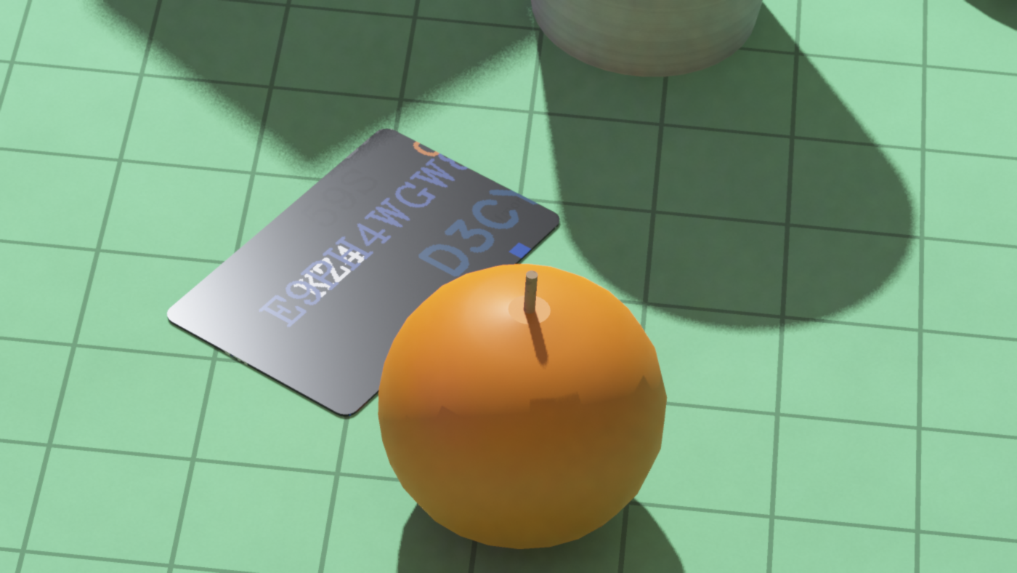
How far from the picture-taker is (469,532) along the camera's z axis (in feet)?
2.678

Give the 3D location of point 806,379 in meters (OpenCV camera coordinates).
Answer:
(0.069, 0.021, 0.879)

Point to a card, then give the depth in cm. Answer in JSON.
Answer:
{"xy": [357, 267], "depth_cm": 89.7}

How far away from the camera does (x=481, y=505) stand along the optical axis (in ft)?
2.642

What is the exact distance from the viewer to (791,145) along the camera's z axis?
3.078ft

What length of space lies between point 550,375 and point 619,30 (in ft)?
0.548

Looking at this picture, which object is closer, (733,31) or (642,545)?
(642,545)

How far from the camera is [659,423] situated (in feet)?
2.683

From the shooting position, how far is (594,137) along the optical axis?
3.073 ft

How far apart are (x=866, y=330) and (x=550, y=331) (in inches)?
4.53

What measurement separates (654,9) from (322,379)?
135 mm

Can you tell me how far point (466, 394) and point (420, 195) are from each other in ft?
0.415

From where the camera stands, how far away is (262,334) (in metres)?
0.879

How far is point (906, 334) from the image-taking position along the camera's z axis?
35.09 inches

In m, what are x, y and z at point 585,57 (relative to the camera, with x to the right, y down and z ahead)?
(0.019, -0.057, 0.955)

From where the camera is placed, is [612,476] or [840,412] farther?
[840,412]

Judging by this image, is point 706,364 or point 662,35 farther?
point 662,35

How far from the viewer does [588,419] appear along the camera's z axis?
799 mm
